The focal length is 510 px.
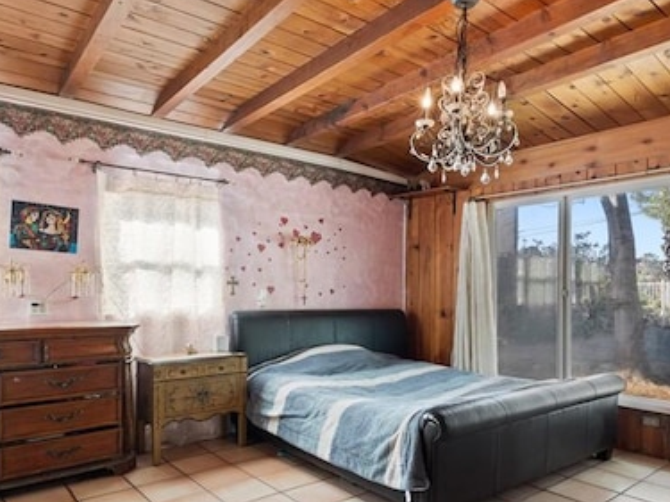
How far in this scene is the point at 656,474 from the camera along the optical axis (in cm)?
317

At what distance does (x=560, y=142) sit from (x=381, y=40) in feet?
7.45

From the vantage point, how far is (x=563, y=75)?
3.01 m

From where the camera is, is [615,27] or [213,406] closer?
[615,27]

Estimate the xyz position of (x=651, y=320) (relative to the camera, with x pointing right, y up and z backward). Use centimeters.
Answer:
(243, -54, -373)

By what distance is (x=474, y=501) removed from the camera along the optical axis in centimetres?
254

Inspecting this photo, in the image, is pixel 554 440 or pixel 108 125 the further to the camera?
pixel 108 125

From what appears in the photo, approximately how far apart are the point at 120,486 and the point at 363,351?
7.21ft

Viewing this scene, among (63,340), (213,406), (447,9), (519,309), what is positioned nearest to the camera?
(447,9)

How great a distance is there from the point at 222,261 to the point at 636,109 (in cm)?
332

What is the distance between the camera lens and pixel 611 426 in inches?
134

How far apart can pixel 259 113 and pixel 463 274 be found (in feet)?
7.51

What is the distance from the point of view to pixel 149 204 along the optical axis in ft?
13.0

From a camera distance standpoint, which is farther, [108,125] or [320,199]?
[320,199]

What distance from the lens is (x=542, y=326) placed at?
14.3 feet

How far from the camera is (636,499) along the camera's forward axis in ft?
9.12

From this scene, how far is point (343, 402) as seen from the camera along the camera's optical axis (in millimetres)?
3085

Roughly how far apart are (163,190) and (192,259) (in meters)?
0.57

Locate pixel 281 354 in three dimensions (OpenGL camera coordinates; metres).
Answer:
(-0.45, -0.90, -4.31)

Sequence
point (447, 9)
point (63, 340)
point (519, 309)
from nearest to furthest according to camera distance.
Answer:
point (447, 9), point (63, 340), point (519, 309)

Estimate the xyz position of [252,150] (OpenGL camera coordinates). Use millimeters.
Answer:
(-695, 838, -4501)

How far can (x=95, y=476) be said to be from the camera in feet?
10.5

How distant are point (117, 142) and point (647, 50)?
3.43 metres
